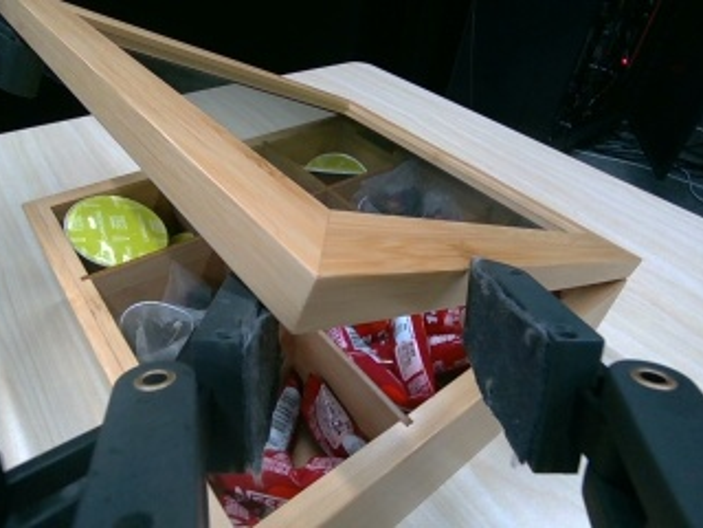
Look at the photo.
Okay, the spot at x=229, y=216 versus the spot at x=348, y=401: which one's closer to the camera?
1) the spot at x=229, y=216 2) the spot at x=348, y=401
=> 1
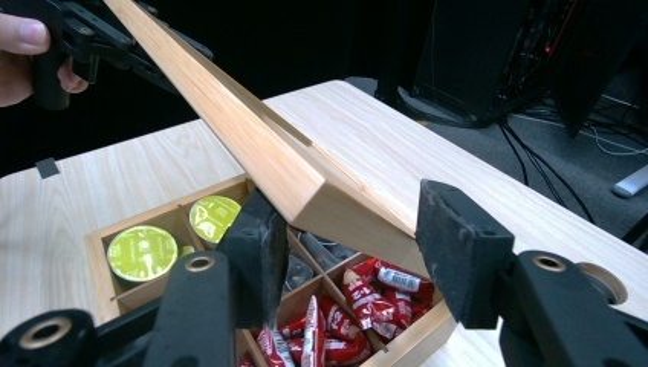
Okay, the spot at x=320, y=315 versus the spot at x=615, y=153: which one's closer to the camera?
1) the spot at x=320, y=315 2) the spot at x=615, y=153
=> 1
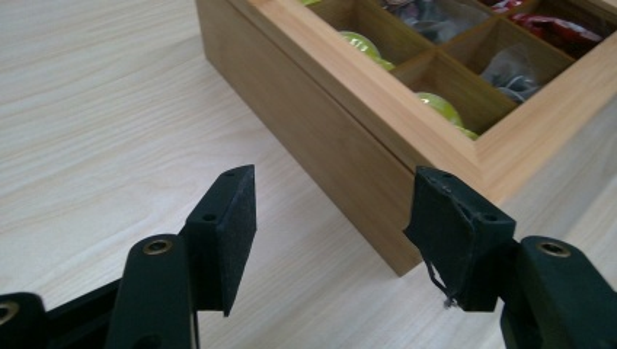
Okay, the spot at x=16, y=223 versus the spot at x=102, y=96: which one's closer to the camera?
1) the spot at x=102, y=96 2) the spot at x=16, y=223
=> 2
